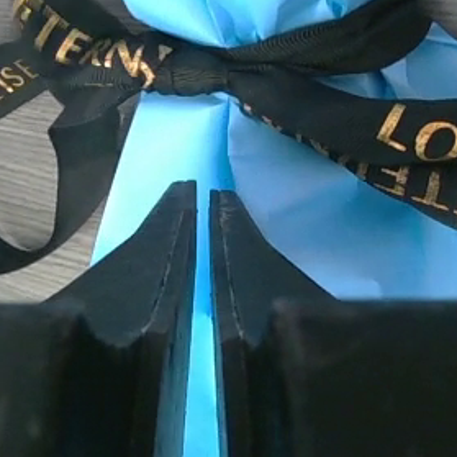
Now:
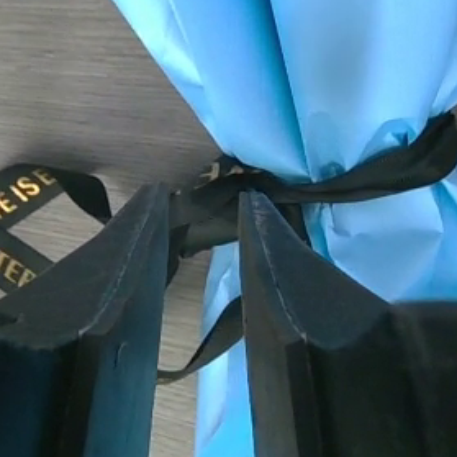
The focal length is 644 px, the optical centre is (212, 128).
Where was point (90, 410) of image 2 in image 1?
on the gripper
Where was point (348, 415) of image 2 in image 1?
on the gripper
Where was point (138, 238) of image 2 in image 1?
on the gripper
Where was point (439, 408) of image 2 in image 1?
on the gripper
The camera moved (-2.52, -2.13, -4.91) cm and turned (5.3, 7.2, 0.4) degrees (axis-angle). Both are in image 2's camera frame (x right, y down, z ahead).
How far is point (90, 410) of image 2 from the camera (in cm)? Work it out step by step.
Match in image 1: it moves with the camera, so can't triangulate
Estimated depth ≈ 5.8 cm
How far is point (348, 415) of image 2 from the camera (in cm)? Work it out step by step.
Match in image 1: it moves with the camera, so can't triangulate
Estimated depth ≈ 4.8 cm
